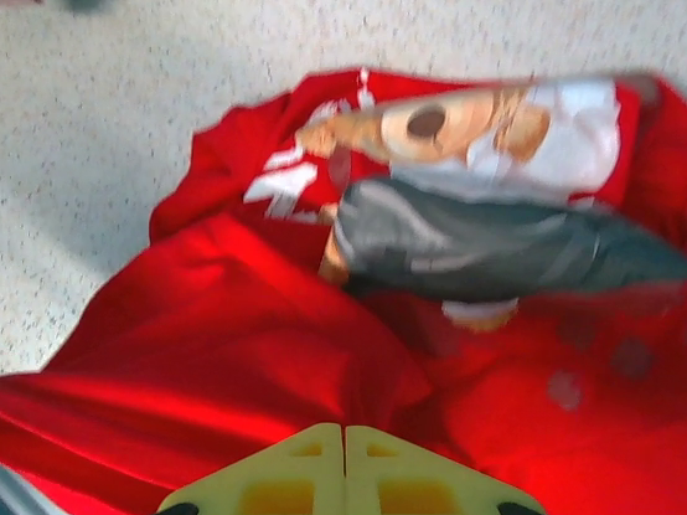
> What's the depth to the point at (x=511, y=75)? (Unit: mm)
About 301 mm
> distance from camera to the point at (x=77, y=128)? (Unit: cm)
About 38.6 cm
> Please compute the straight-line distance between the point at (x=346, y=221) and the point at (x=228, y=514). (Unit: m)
About 0.167 m
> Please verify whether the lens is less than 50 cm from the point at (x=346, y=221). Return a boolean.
True
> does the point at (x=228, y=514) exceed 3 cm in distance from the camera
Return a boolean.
True
